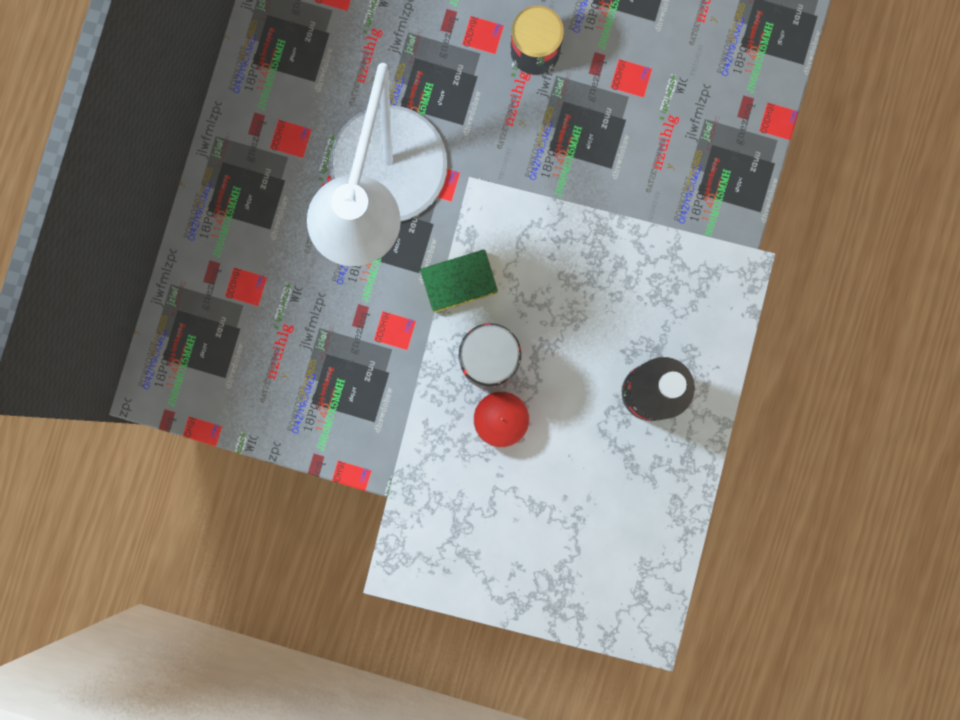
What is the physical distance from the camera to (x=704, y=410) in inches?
95.68

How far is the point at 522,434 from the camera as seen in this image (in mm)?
2381

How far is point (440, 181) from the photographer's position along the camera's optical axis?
95.65 inches

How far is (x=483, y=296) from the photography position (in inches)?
95.23

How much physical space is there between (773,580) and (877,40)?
3.218 ft

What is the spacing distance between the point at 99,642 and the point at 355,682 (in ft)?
1.694

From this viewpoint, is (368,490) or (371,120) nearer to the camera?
(371,120)

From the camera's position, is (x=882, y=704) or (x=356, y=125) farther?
(x=882, y=704)

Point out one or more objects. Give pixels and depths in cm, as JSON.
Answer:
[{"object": "can", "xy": [536, 39], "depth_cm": 233.2}, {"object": "sponge", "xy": [459, 280], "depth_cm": 240.8}]

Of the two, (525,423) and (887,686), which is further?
(887,686)

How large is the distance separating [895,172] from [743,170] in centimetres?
93.4

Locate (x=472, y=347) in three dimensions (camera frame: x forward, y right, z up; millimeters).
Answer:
(2287, -9, 15)

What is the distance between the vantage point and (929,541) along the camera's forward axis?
10.691 ft

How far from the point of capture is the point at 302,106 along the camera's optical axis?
2.452m

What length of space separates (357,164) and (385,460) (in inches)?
20.75

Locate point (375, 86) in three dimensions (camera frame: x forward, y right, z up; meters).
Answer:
(2.089, -0.118, 0.310)

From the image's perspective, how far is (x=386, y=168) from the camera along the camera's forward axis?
243.0 centimetres

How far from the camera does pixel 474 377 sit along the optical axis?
7.499ft
